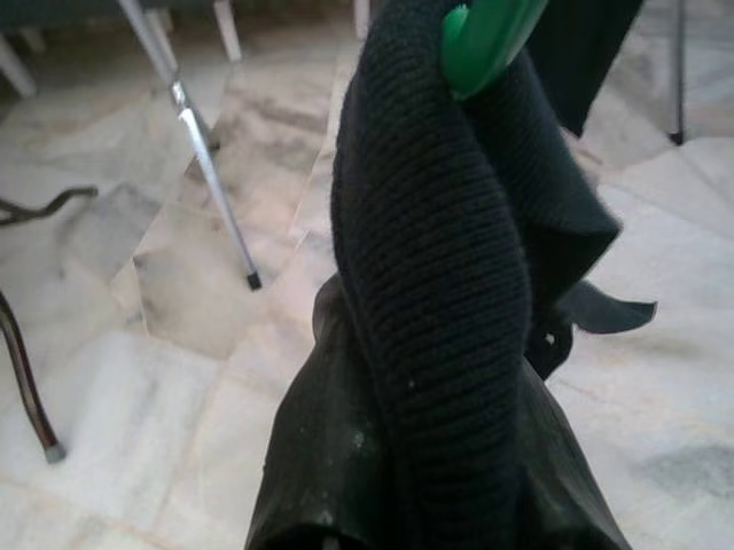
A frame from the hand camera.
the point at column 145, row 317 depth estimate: 34 inches
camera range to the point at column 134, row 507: 27 inches
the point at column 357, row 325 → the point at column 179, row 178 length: 43 inches
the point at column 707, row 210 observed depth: 38 inches
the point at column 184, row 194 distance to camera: 40 inches
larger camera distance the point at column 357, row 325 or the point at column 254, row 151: The point at column 254, row 151
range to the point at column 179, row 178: 41 inches
